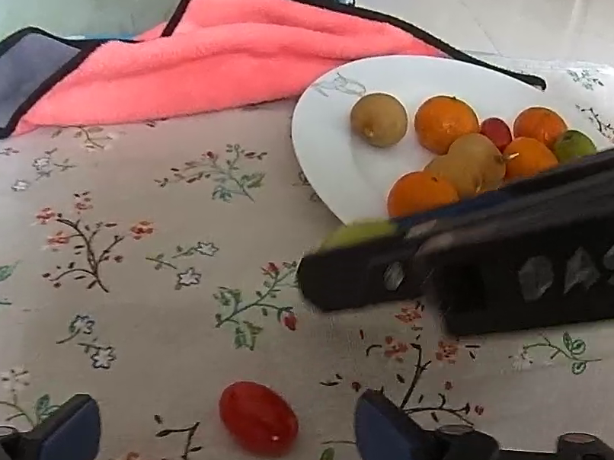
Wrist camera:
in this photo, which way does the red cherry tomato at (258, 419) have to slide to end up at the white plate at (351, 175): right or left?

right

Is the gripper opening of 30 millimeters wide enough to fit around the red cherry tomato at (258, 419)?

Yes

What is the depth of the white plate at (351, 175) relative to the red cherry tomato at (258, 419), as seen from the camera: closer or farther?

farther

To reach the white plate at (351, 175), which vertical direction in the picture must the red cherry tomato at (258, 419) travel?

up

